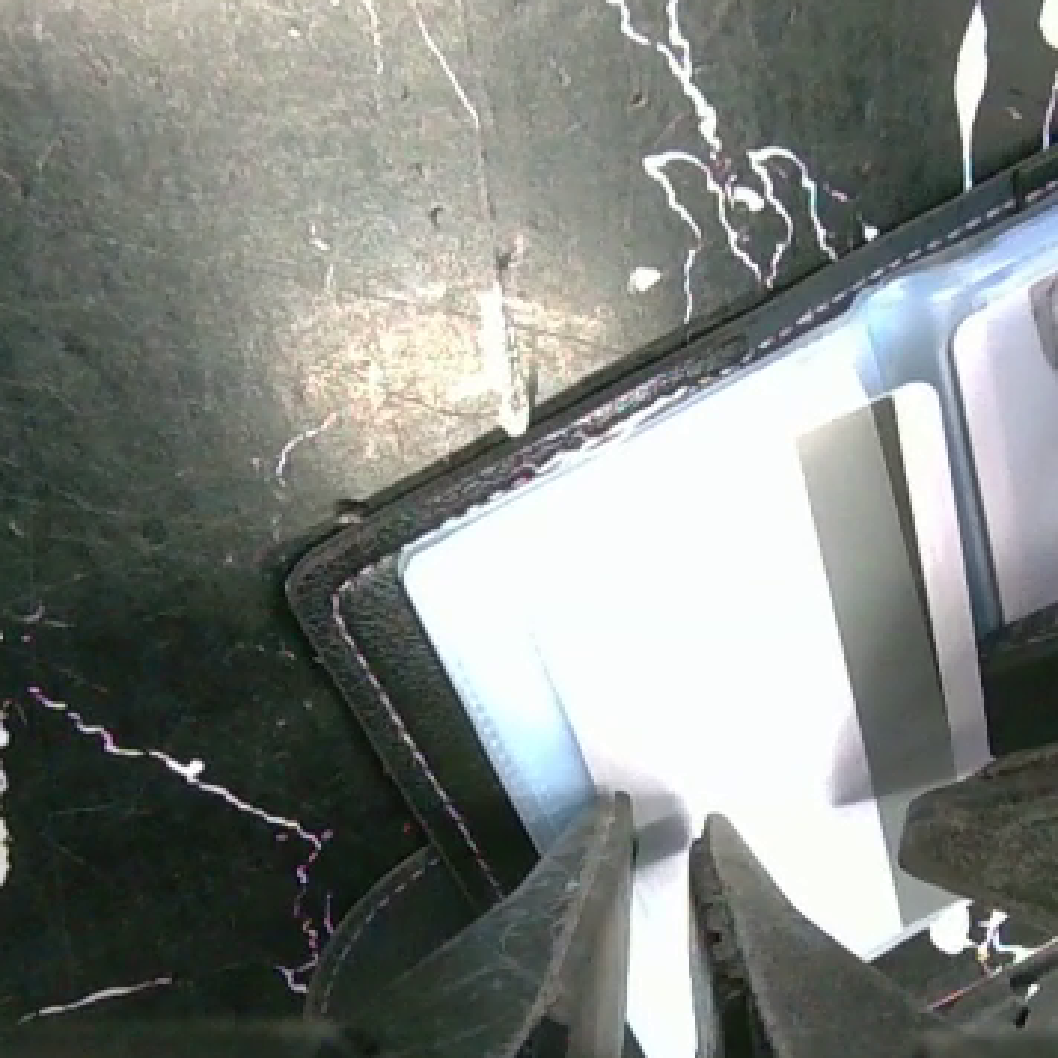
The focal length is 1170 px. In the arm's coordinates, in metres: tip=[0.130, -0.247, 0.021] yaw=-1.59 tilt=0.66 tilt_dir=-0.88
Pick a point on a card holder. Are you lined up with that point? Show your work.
Card holder: at (631, 637)
Spot straight below the gripper: (643, 825)
Offset right in the picture ≈ -0.001 m
Offset up in the picture ≈ 0.026 m
Picture right, in the arm's axes = (cos(yaw), sin(yaw)) = (cos(-1.59), sin(-1.59)) = (-0.019, -1.000)
Picture up, in the arm's axes = (-sin(yaw), cos(yaw)) = (1.000, -0.019)
Move = offset right * picture right + offset up * picture up = -0.001 * (-0.019, -1.000) + 0.026 * (1.000, -0.019) = (0.026, 0.001) m
Goal = tip + move = (0.130, -0.247) + (0.026, 0.001) = (0.156, -0.246) m
Length of the move = sqrt(0.026^2 + 0.001^2) = 0.026 m
Lined up (within 0.02 m)? 0.026 >= 0.02, so no
